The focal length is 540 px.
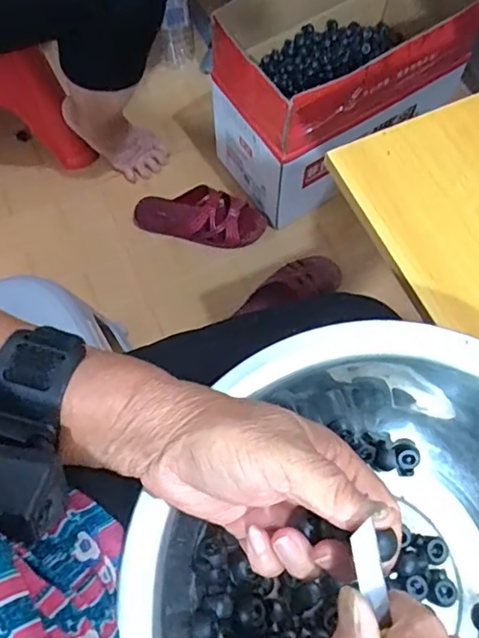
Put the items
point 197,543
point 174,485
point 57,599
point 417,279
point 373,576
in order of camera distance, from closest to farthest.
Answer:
1. point 57,599
2. point 373,576
3. point 174,485
4. point 197,543
5. point 417,279

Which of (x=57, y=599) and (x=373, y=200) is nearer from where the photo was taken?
(x=57, y=599)

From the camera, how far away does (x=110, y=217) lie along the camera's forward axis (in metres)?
0.99

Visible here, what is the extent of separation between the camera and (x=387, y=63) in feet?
2.44

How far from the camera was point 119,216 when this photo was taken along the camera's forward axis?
985 mm

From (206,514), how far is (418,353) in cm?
15.8

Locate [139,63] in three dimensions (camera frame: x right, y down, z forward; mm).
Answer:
(-127, -326, 684)

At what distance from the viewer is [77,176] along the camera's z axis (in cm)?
103.7

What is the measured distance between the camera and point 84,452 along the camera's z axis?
26.3 cm

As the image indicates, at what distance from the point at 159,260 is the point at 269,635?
0.73 m

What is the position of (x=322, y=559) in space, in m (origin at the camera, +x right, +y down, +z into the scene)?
(0.038, 0.111, 0.249)

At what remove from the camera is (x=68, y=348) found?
260 millimetres

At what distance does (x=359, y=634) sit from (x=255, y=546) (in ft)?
0.21

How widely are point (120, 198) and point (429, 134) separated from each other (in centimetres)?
68.5

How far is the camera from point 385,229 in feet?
1.35

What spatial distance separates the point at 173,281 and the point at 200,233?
0.10 meters

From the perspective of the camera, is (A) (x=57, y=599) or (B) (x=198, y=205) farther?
(B) (x=198, y=205)

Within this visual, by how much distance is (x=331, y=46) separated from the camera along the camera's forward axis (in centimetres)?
85.4

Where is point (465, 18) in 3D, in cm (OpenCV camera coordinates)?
(33.0, -43.9, 76.7)

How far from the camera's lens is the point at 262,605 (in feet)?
1.09

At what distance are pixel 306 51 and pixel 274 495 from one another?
0.83m

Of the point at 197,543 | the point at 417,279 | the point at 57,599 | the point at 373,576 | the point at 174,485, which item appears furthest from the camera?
the point at 417,279

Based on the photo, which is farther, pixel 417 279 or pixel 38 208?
pixel 38 208
